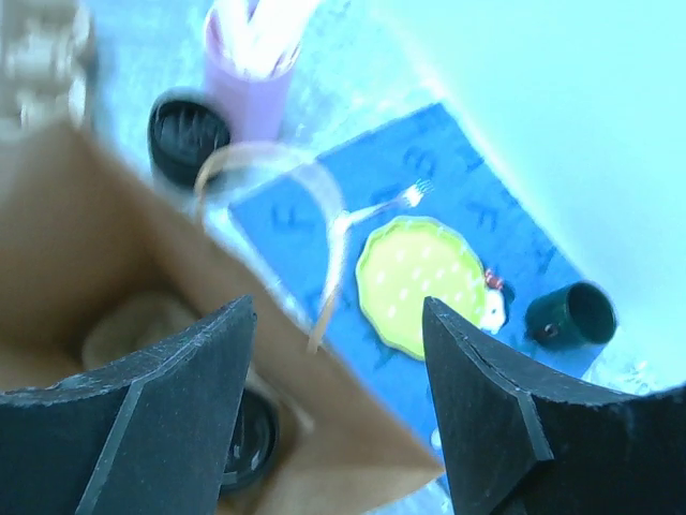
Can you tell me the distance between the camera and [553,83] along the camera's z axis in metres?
0.591

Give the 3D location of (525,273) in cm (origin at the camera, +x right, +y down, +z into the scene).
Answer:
(27.7, 2.8, 66.5)

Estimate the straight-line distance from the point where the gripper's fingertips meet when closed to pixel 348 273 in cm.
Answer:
41.9

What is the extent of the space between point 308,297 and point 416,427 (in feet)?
0.695

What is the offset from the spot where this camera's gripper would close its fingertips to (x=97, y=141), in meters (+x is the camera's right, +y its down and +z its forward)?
(-0.123, -0.076, 0.062)

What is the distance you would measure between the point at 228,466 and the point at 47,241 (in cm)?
21.8

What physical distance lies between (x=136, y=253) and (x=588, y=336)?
1.908 ft

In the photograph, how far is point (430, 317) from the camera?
135mm

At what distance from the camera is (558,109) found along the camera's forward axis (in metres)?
0.603

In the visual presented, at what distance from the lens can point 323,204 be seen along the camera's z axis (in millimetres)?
588

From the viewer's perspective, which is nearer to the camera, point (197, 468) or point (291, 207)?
point (197, 468)

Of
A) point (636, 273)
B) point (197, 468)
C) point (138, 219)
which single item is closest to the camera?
point (197, 468)

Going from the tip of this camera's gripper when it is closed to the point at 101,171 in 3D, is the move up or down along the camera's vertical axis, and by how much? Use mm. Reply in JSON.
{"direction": "up", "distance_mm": 68}

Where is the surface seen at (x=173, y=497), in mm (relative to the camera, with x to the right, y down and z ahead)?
(-37, 50, 86)

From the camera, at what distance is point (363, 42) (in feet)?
2.420

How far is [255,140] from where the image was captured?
0.559 m

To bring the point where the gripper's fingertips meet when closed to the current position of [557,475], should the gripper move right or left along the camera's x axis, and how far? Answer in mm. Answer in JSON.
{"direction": "right", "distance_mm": 34}

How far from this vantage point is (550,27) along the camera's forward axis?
0.559m

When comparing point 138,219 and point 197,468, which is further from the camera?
point 138,219

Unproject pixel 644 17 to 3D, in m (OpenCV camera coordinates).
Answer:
(0.337, -0.272, 0.477)

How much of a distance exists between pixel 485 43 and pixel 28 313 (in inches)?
26.19

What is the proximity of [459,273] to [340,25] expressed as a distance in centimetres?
48.0

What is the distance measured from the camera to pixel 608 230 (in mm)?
635

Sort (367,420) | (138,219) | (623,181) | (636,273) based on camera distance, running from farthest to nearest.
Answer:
(636,273) → (623,181) → (138,219) → (367,420)

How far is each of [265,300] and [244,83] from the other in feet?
1.048

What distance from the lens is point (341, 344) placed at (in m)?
0.532
